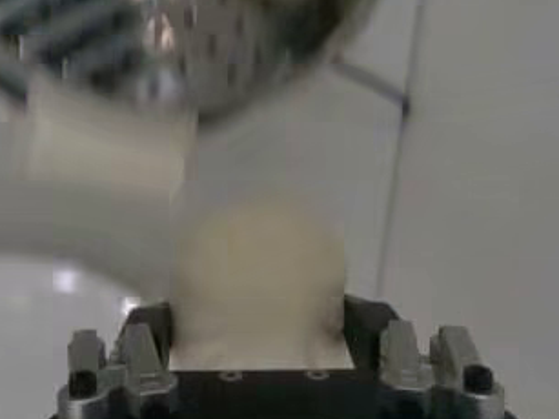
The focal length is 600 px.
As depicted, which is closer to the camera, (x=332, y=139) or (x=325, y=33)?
(x=325, y=33)

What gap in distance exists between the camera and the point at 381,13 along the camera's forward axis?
2.030ft

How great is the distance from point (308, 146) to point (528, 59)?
0.248 metres

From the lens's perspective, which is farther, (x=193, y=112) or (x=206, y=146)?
(x=206, y=146)

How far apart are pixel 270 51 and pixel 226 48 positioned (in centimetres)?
3.0

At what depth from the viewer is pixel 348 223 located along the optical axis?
23.20 inches

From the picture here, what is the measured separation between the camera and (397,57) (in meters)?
0.625

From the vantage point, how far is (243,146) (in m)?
0.541

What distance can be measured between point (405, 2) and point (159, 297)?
397mm

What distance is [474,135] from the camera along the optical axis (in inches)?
26.07

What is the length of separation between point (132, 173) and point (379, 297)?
0.361 m

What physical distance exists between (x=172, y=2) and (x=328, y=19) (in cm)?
9.9

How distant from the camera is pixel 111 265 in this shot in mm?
484

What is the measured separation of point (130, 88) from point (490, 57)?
43.7 centimetres

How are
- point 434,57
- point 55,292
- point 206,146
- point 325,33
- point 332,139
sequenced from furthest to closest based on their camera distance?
point 434,57 > point 332,139 > point 206,146 > point 55,292 > point 325,33

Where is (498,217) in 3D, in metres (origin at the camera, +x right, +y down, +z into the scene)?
(0.228, 0.008, 0.650)

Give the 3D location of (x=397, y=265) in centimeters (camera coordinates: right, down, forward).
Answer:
(11.6, 5.4, 61.3)

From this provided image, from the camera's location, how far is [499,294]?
629 millimetres

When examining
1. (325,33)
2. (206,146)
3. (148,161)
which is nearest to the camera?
(148,161)

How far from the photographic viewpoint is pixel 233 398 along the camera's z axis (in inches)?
6.20

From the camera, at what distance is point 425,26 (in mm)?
641

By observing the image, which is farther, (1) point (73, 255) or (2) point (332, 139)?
(2) point (332, 139)

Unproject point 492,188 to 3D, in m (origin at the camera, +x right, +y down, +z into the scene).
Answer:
(0.226, -0.023, 0.659)
